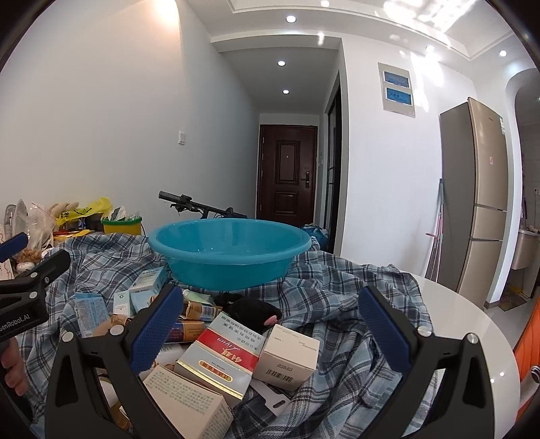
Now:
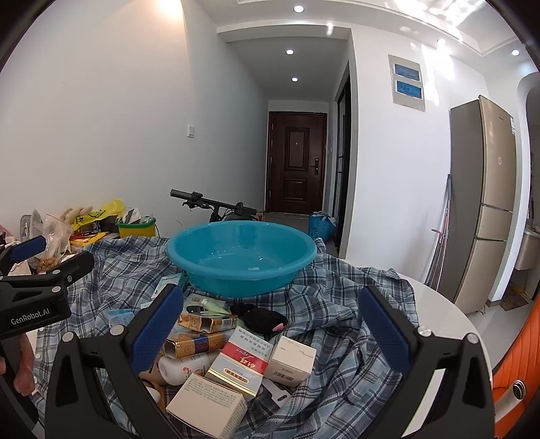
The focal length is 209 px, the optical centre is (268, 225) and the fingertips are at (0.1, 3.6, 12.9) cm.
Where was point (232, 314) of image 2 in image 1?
[216, 305]
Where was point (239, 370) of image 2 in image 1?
[220, 364]
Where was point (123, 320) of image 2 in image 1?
[90, 305]
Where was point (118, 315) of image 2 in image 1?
[85, 299]
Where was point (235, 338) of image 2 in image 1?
[217, 325]
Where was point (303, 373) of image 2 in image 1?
[306, 369]
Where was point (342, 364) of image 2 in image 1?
[353, 358]
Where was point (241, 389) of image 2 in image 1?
[222, 389]
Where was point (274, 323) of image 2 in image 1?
[266, 315]
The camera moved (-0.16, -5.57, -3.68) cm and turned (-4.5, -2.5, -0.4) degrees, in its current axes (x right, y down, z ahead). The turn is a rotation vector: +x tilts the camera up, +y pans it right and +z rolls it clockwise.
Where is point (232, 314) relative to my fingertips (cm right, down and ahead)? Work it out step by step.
In image 1: (216, 305)
Lens distortion: too large to triangulate
Estimated depth ~ 30.7 cm
Right of the camera ~ -5.8 cm
Down from the camera ~ 14.1 cm
Offset = (right, down, depth) - fingertips = (-5.8, 14.1, 30.7) - (0.1, 3.6, 12.9) = (-5.9, 10.5, 17.8) cm
Between the fingers? no
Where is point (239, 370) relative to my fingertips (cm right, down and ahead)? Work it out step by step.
In image 1: (220, 364)
Lens distortion: too large to triangulate
Estimated depth ~ 18.0 cm
Right of the camera ~ -3.1 cm
Down from the camera ~ 15.3 cm
Offset = (right, down, depth) - fingertips = (-3.1, 15.3, 18.0) - (0.1, 3.6, 12.9) = (-3.2, 11.7, 5.1) cm
Between the fingers? no
